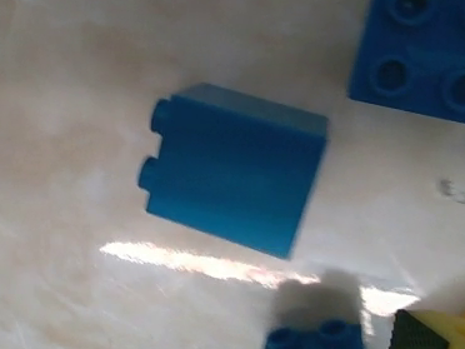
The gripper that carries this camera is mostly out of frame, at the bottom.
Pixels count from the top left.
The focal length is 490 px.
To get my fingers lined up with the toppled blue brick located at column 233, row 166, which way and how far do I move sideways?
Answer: 1.1 cm to the right
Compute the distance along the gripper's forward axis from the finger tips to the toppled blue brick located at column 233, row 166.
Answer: 3.5 cm
